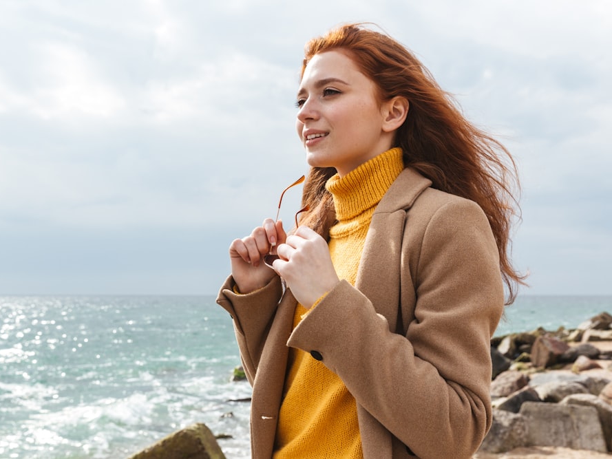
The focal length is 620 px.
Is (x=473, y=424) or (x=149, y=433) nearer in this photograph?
(x=473, y=424)

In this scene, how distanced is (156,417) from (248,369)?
10.3m

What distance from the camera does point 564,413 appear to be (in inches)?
277

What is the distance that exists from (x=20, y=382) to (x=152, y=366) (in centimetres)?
428

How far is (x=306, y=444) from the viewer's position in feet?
6.65

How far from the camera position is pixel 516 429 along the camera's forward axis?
6991mm

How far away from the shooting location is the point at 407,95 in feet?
7.20

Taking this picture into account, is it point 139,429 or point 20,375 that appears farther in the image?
point 20,375

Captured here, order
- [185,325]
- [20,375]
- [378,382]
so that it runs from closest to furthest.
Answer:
[378,382], [20,375], [185,325]

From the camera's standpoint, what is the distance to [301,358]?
2168mm

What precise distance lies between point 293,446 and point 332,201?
96 centimetres

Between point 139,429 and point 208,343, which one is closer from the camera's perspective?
point 139,429

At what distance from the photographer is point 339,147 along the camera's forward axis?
82.8 inches

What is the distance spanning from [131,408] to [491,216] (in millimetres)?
12206

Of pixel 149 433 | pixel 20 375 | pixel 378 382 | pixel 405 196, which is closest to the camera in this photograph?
pixel 378 382

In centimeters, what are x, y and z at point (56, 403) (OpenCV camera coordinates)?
(-595, 415, 1470)

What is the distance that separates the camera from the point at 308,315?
1.77 meters

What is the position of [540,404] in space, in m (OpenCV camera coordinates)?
(2.68, 2.01, 7.15)

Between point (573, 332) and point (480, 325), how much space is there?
25.0m

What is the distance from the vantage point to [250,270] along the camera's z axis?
2379 millimetres

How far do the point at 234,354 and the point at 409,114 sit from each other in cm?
2426

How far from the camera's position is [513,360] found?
1691 cm

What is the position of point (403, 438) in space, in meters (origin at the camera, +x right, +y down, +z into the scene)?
(0.27, 0.59, 1.75)
